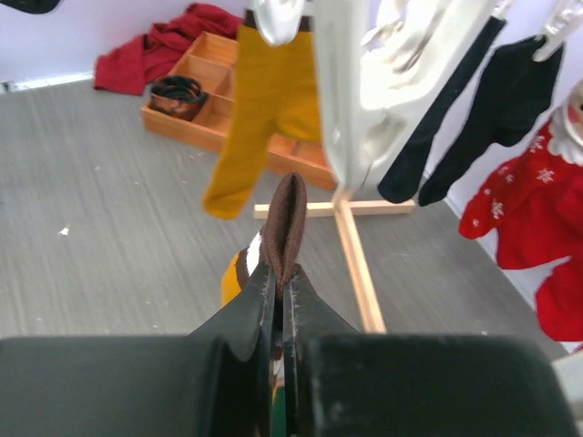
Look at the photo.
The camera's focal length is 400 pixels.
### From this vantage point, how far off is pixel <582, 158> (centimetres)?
37.9 cm

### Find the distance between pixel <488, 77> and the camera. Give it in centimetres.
34.5 cm

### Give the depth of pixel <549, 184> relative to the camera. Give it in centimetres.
40.7 cm

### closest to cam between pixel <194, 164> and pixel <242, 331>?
Pixel <242, 331>

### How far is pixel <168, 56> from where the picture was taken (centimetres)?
75.1 cm

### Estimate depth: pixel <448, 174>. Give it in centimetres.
42.3 cm

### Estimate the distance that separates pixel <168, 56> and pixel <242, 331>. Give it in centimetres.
78.0 cm

